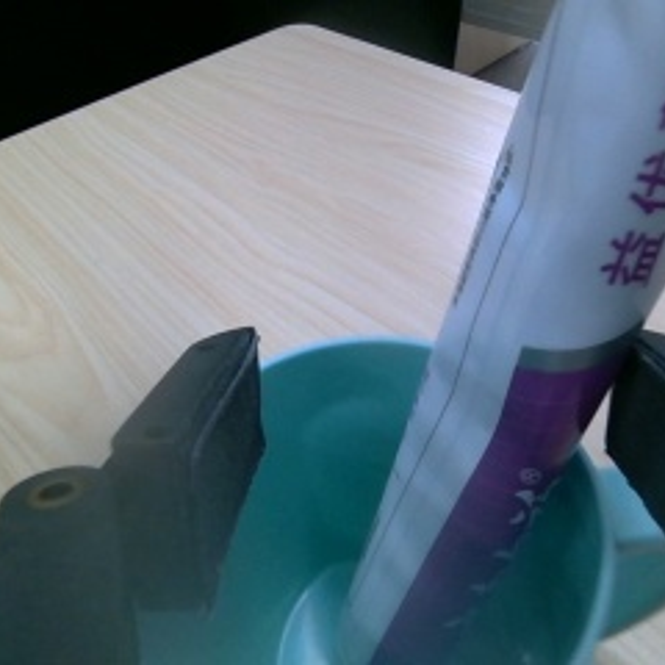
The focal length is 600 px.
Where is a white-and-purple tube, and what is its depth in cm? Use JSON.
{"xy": [644, 67], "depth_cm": 6.0}
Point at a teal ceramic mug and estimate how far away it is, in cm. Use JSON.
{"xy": [597, 574], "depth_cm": 9.8}
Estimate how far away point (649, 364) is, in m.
0.085
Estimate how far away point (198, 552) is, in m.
0.071
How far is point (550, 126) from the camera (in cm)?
6.9
